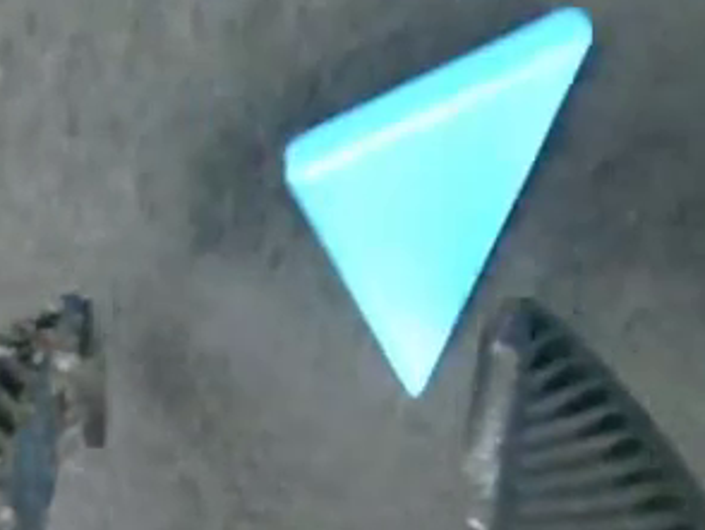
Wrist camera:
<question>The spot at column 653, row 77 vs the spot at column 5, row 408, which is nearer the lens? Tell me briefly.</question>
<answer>Closer: the spot at column 5, row 408</answer>
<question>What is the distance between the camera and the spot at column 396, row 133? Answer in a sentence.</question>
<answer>Its depth is about 118 millimetres.</answer>
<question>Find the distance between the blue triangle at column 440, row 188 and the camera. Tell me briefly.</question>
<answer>Roughly 123 millimetres.</answer>
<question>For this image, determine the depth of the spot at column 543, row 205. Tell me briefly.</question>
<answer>About 134 millimetres from the camera.</answer>
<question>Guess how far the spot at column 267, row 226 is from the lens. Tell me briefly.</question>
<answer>Looks like 132 millimetres.</answer>
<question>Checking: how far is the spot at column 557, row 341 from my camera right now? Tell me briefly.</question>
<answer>Somewhere near 118 millimetres.</answer>
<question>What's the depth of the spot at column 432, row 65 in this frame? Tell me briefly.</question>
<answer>Roughly 123 millimetres from the viewpoint.</answer>
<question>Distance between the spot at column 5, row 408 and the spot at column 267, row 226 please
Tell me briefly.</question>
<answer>Estimated: 41 millimetres.</answer>
